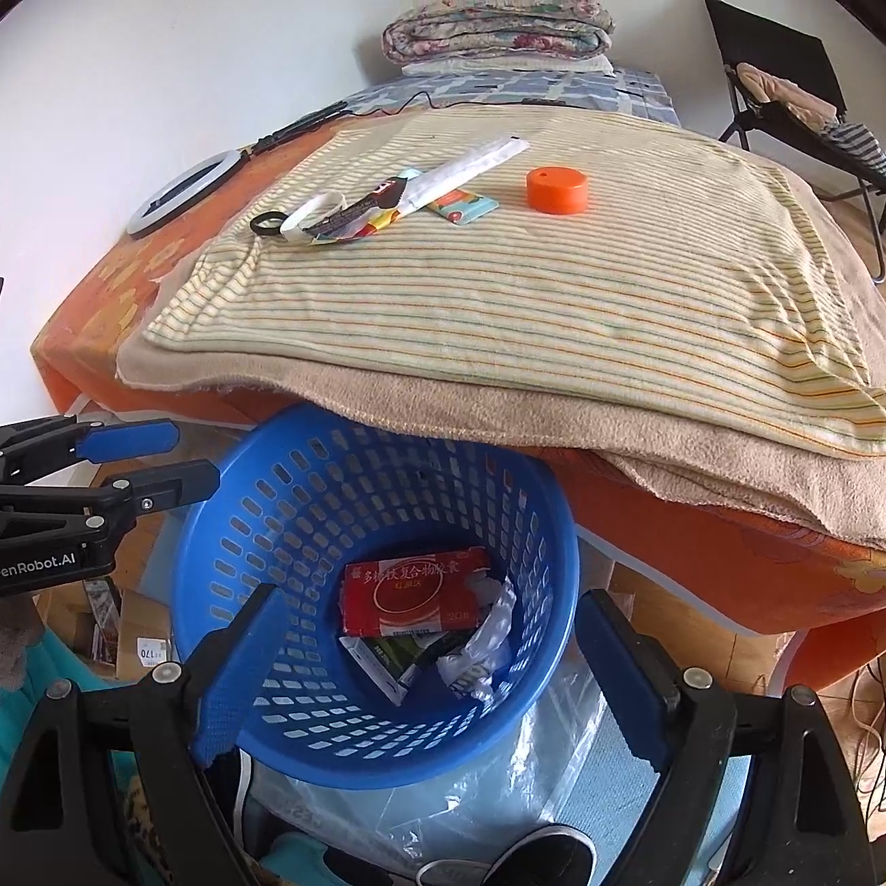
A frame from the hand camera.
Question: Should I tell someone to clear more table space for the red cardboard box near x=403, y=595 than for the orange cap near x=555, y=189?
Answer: yes

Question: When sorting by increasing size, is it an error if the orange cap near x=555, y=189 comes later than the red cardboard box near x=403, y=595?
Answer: yes

